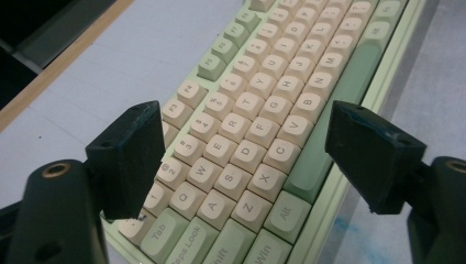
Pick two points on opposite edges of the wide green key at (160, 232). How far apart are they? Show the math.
Real span ≈ 1.6 cm
Endpoints: (152, 227), (175, 243)
Span in the image = sqrt((175 - 152)^2 + (243 - 227)^2) = 28 px
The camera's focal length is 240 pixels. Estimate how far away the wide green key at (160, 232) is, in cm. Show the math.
Depth = focal length * real span / span in the image = 240 * 1.6 / 28 = 13.7 cm
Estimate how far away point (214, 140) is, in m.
0.16
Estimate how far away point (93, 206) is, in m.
0.06
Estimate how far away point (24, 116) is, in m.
0.30
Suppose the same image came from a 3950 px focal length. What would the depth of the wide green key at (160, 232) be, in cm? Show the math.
Depth = focal length * real span / span in the image = 3950 * 1.6 / 28 = 225.7 cm
